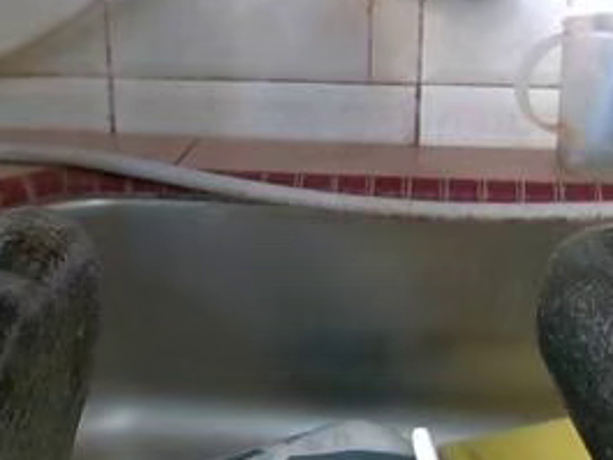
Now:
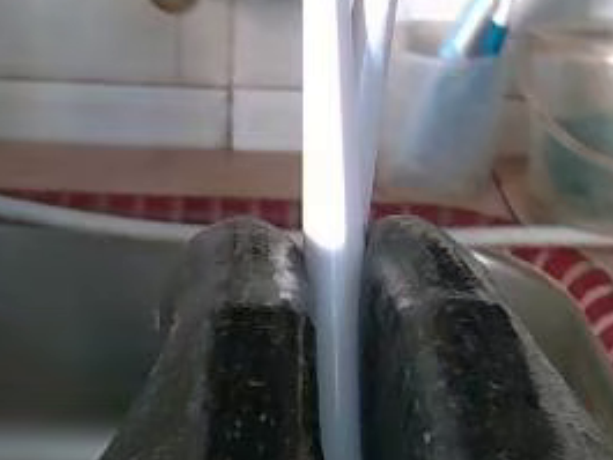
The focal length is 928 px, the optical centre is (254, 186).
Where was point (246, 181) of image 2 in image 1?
[435, 166]
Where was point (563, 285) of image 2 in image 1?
out of view
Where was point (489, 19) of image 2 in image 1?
out of view
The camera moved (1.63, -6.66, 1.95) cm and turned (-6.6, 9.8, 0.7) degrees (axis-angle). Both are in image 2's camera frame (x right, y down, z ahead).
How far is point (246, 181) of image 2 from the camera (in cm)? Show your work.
Match in image 1: (435, 166)
Lens distortion: small
Without the rotation = (435, 166) rotated by (6.6, -9.8, -0.7) degrees = (274, 58)
Shift in y = 58 − 181 = -123 px
Pixels from centre = 58 − 186 = -128 px
Depth = (focal length × move down − pixels from centre × move ahead) ÷ shift = (928 × (-6.66) − (-128) × 1.95) ÷ (-123) = (-6180.48 − (-249.6)) ÷ (-123) = -5930.88 ÷ (-123) = 48.2 cm
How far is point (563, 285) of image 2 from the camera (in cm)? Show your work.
Match in image 1: out of view, so can't triangulate
Estimated depth ≈ 41.8 cm
